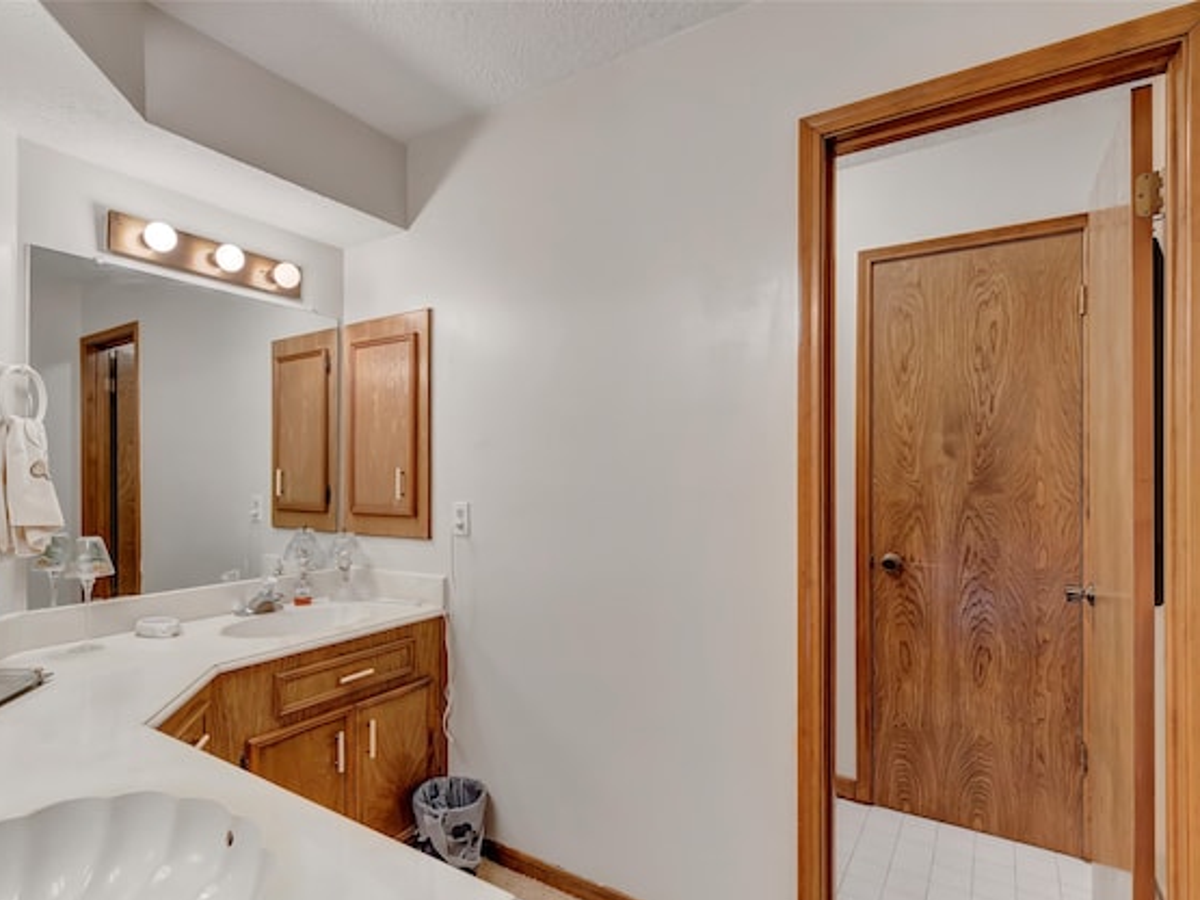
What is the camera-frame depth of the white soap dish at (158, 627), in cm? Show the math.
Edge pixels: (134, 627), (182, 627)
Actual size across the view ≈ 14.0 cm
Apparent size = 182 − 134 = 48 px
Focal length ≈ 690 px
Distance = focal length × actual size / apparent size = 690 × 14.0 / 48 = 201.2 cm
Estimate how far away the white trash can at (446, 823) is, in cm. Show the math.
Edge pixels: (456, 776), (456, 869)
Actual size across the view ≈ 29.3 cm
Apparent size = 869 − 776 = 93 px
Distance = focal length × actual size / apparent size = 690 × 29.3 / 93 = 217.4 cm
